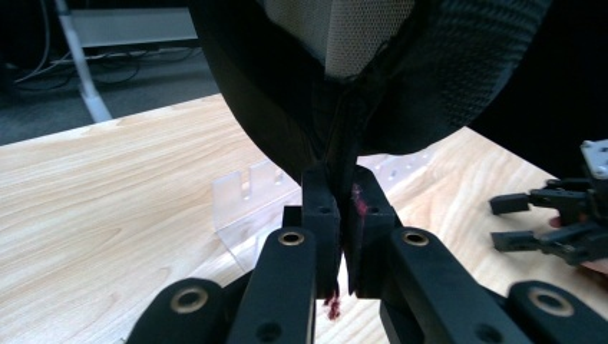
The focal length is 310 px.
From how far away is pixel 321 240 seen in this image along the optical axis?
0.082 meters

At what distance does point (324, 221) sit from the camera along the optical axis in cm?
8.0

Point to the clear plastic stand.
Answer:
(247, 205)

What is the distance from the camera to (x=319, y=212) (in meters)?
0.081
